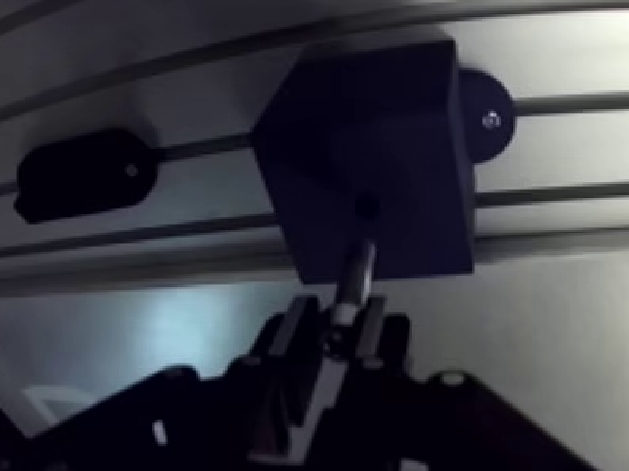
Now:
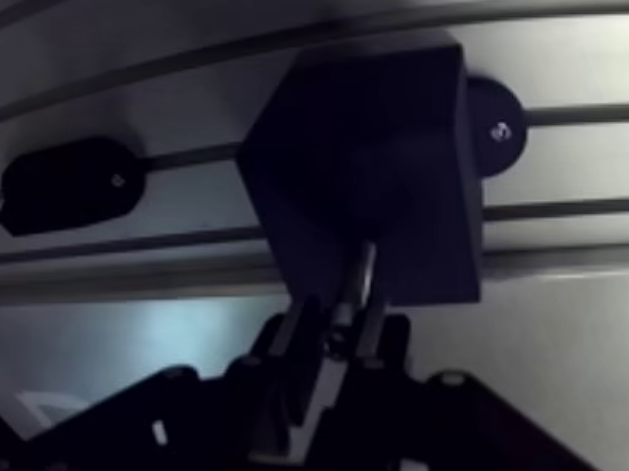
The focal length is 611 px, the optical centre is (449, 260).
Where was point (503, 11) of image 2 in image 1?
[493, 9]
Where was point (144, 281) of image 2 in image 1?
[153, 270]
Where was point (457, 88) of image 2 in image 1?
[450, 79]
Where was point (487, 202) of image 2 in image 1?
[478, 188]
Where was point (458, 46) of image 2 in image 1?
[451, 41]
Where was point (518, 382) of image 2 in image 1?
[511, 367]
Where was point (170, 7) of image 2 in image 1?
[186, 5]
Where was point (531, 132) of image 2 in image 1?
[519, 121]
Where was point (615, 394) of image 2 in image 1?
[605, 378]
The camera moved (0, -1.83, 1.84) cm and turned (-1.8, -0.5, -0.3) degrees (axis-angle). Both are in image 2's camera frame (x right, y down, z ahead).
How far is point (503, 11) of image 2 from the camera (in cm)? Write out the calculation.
Match in image 1: (493, 9)
Lens distortion: too large to triangulate
Estimated depth ≈ 22.5 cm
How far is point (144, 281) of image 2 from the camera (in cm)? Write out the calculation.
Match in image 1: (153, 270)
Lens distortion: too large to triangulate
Estimated depth ≈ 33.2 cm
